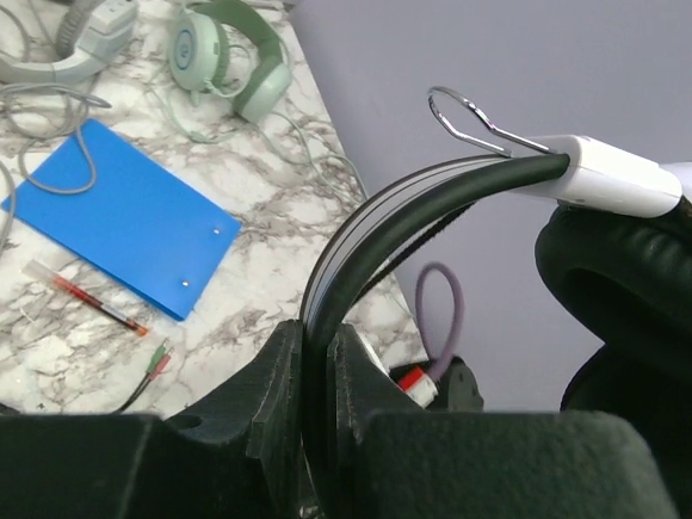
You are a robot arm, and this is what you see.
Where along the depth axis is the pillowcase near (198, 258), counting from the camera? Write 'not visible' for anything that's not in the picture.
not visible
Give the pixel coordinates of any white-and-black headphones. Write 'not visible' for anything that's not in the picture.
(613, 181)
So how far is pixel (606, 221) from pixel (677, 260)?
Around 22 mm.
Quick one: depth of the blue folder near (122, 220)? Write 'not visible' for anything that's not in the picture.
It's roughly 557 mm from the lens.
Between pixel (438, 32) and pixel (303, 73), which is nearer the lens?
I'd say pixel (438, 32).
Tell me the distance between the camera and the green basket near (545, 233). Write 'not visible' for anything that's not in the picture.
not visible
